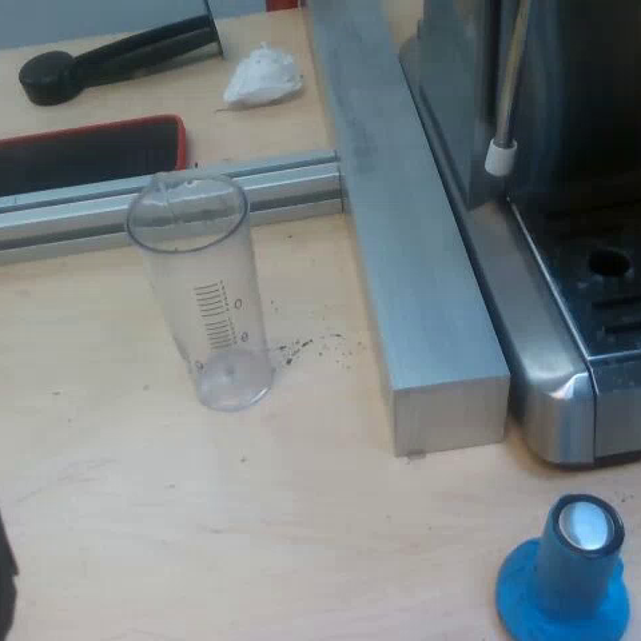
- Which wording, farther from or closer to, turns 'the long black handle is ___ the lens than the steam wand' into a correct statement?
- farther from
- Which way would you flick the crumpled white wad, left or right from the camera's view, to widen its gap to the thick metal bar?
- left
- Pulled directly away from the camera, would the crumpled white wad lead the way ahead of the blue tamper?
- yes
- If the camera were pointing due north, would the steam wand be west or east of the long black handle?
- east
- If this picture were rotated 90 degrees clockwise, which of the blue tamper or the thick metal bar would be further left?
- the blue tamper
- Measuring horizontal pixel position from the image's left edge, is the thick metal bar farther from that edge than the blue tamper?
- no
